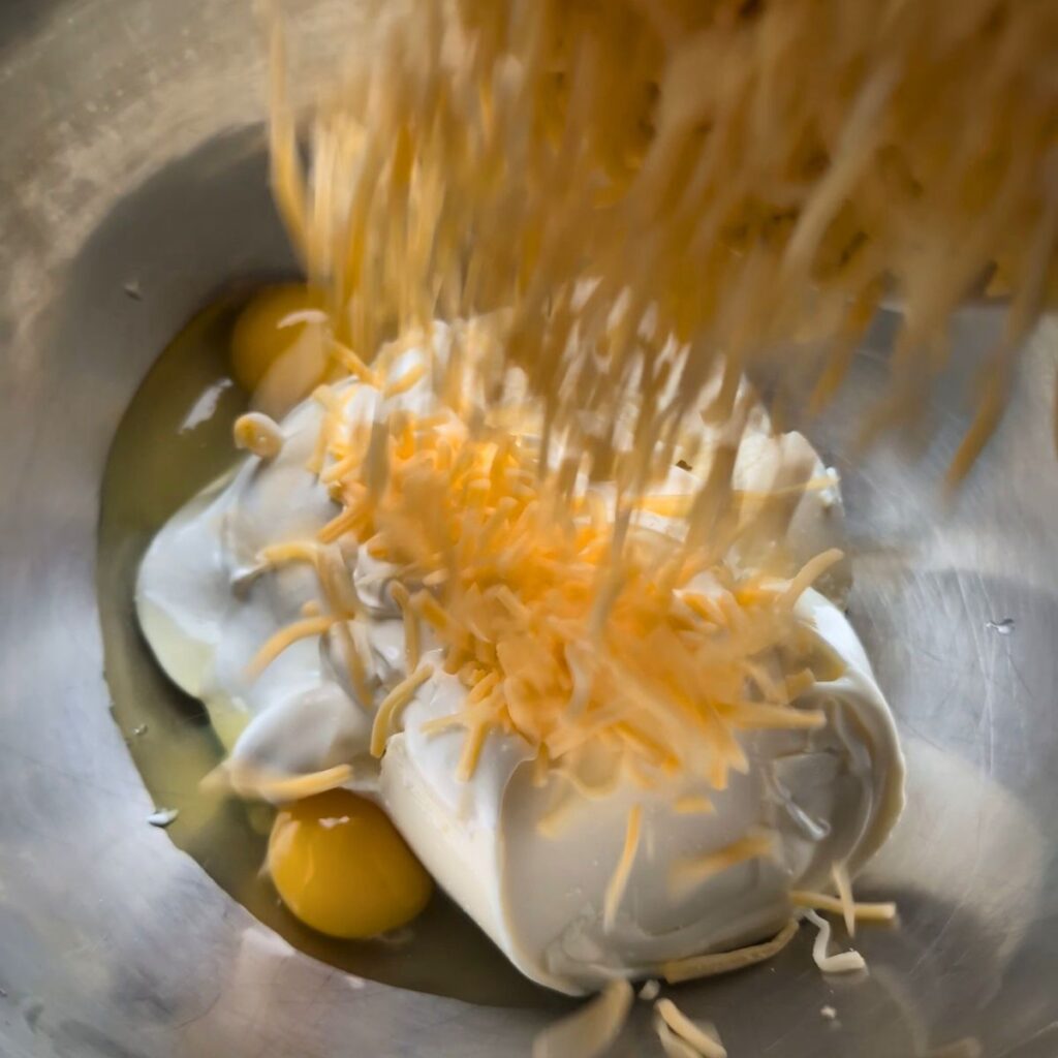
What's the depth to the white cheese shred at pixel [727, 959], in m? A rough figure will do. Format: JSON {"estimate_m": 0.39}
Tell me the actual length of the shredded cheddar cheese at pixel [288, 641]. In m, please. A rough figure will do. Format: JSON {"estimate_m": 0.02}
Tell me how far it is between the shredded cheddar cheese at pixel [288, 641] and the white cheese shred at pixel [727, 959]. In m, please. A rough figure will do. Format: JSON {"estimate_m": 0.12}
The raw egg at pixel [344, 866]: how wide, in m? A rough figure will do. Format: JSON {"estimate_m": 0.04}
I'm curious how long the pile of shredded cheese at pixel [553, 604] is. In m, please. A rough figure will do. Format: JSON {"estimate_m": 0.12}
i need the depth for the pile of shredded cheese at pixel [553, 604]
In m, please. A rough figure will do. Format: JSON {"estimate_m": 0.37}
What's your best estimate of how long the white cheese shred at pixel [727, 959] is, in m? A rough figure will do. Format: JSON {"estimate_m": 0.03}
